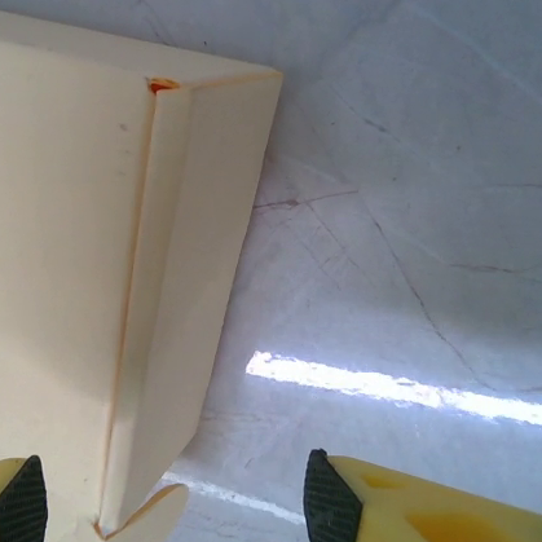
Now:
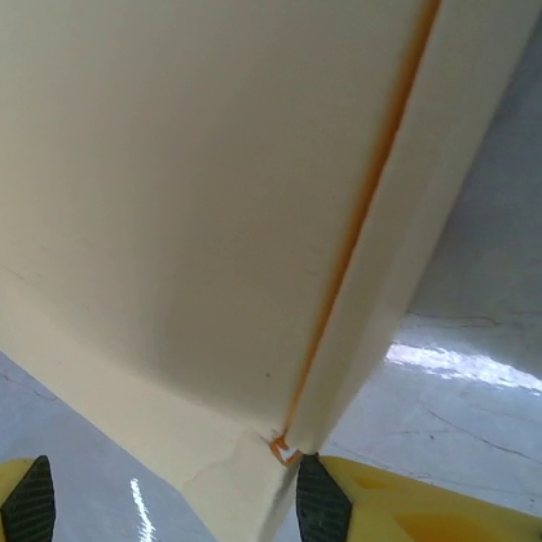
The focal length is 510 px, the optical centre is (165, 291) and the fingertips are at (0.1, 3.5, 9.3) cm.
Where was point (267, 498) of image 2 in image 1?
out of view
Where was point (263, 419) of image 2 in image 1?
[87, 508]
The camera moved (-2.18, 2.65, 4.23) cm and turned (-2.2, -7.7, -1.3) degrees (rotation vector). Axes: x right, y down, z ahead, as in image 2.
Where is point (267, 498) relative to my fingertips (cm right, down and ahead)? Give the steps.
In image 1: out of view, so can't triangulate
Depth by eye: about 9.9 cm
Right of the camera = (x - centre x) * depth / focal length = (267 - 165) * 9.9 / 510 = 2.0 cm
Down from the camera = (y - centre y) * depth / focal length = (498 - 291) * 9.9 / 510 = 4.0 cm
From the fingertips = (right, down, depth) - fingertips = (2.0, 4.0, 9.9) - (0.1, 3.5, 9.3) = (1.9, 0.5, 0.6) cm
If I closed now, would that point be between the fingertips? yes
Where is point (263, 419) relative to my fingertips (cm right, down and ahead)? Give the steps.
In image 1: (87, 508)
Lens distortion: small
Corrected for the turn = (87, 508) rotated by (2.2, 7.7, 1.3) degrees = (152, 482)
Shift in x = 152 - 263 = -111 px
Pixels from centre = 152 - 165 = -13 px
Depth = (focal length * move right - pixels from centre * move ahead) / shift = (510 * (-2.18) - (-13) * 4.23) / (-111) = (-1111.8 - (-54.99)) / (-111) = -1056.81 / (-111) = 9.5 cm
Right of the camera = (x - centre x) * depth / focal length = (263 - 165) * 9.5 / 510 = 1.8 cm
Down from the camera = (y - centre y) * depth / focal length = (419 - 291) * 9.5 / 510 = 2.4 cm
From the fingertips = (right, down, depth) - fingertips = (1.8, 2.4, 9.5) - (0.1, 3.5, 9.3) = (1.7, -1.1, 0.2) cm
If I closed now, would that point be between the fingertips? maybe
